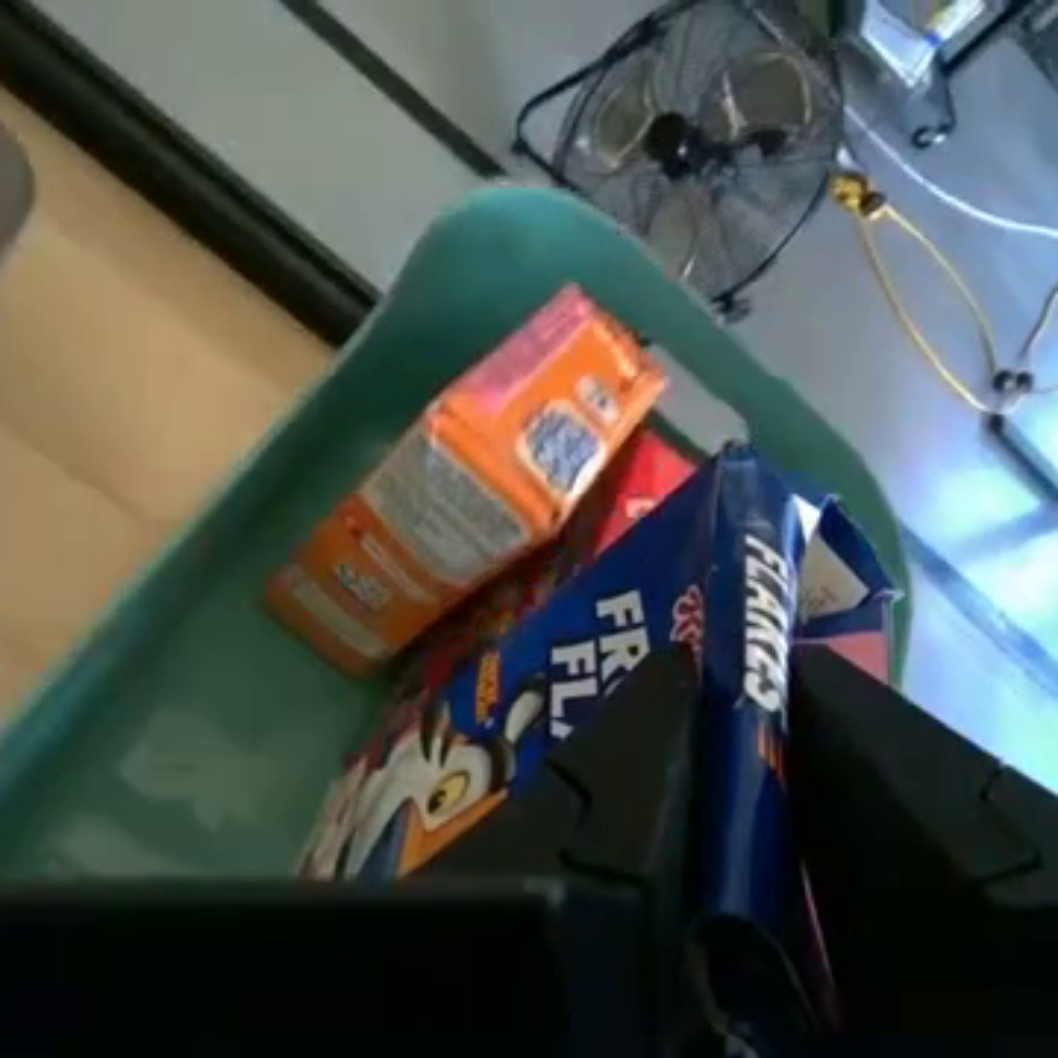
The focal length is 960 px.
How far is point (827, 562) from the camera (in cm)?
12.8
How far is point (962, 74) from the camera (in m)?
3.616
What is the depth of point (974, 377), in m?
2.648
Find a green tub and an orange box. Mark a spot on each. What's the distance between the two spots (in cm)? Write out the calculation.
Green tub: pixel (157, 768), depth ~ 25.7 cm
Orange box: pixel (471, 495), depth ~ 22.6 cm
Difference in the image plane ~ 11.7 cm
Depth difference = 25.7 - 22.6 = 3.1 cm
Straight-line distance = sqrt(difference in the image plane**2 + depth difference**2) = sqrt(11.7**2 + 3.1**2) = 12.1 cm
